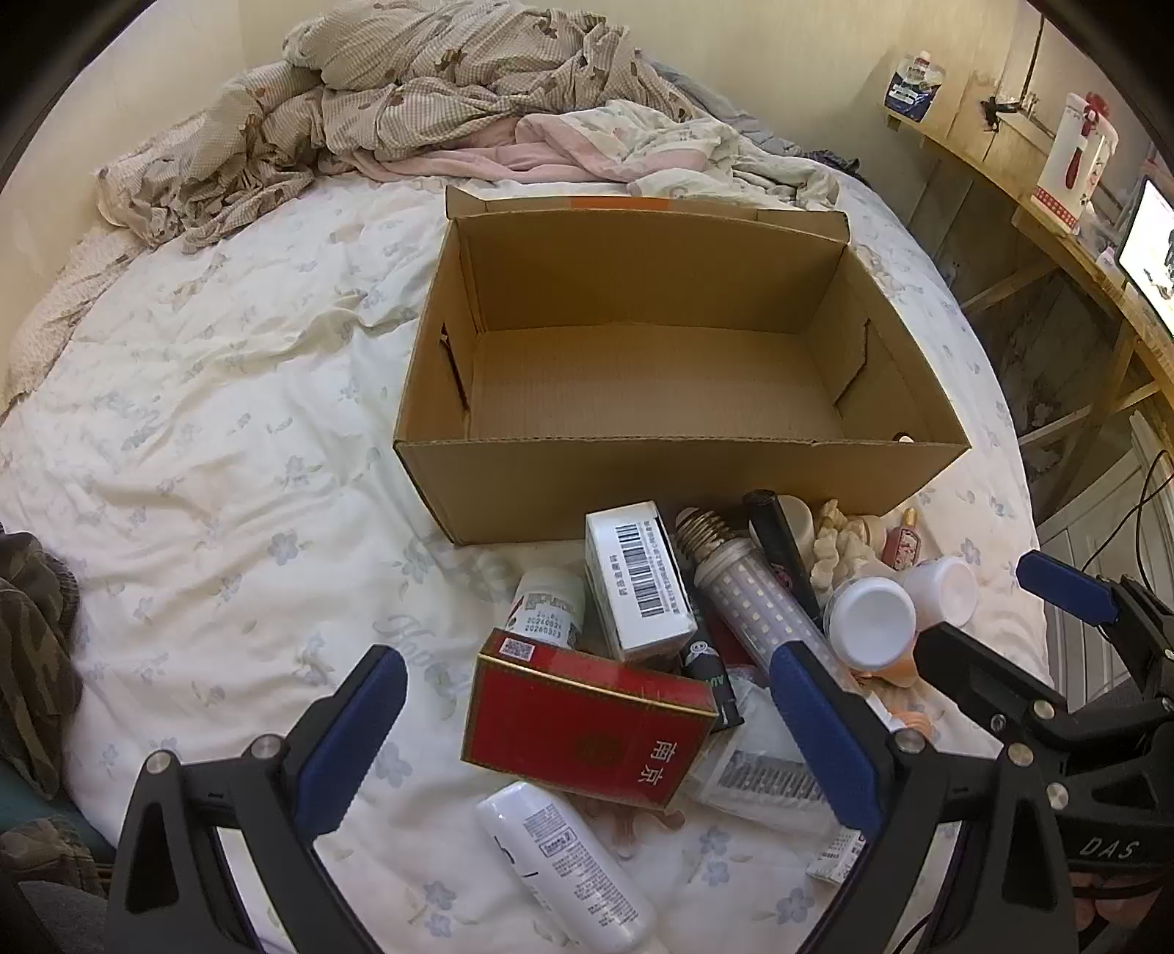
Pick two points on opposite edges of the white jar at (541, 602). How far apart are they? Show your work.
True size ≈ 2.9 cm
Opposite edges: (515, 594), (583, 615)
Size in the image = √((583 - 515)² + (615 - 594)²) = 71 px
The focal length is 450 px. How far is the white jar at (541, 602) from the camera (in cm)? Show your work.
Distance from the camera = focal length · true size / size in the image = 450 · 2.9 / 71 = 18.4 cm
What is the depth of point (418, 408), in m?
0.161
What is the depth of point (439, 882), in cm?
14.4
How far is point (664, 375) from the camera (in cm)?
26.4
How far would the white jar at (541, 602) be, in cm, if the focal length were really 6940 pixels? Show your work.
Distance from the camera = focal length · true size / size in the image = 6940 · 2.9 / 71 = 283.5 cm
